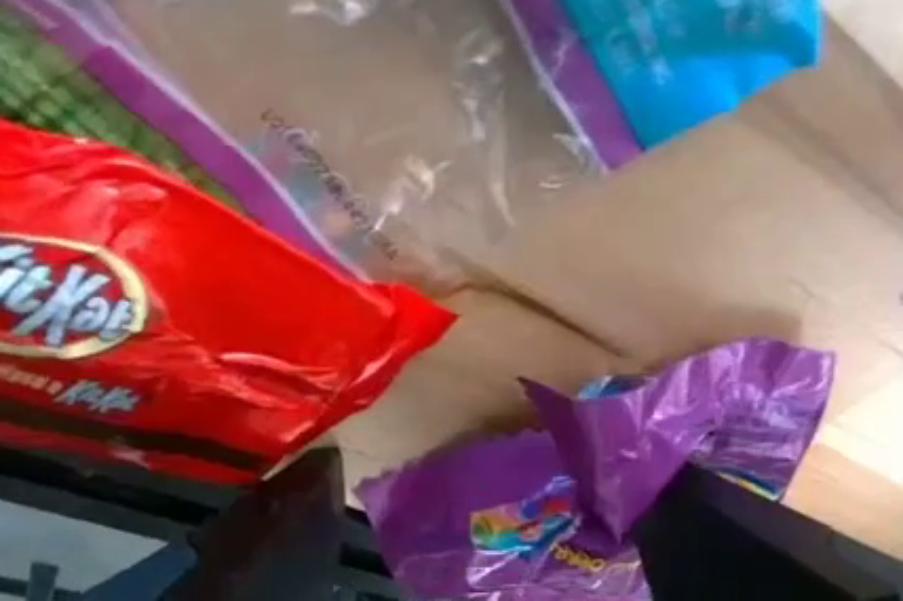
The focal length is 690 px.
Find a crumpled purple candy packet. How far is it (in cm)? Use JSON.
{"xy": [600, 483], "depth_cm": 8.9}
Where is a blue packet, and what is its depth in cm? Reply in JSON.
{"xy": [695, 28], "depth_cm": 6.2}
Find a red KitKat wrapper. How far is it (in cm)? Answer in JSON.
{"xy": [60, 294], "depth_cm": 6.4}
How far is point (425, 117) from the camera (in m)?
0.068
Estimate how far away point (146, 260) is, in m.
0.066
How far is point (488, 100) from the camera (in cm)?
6.8
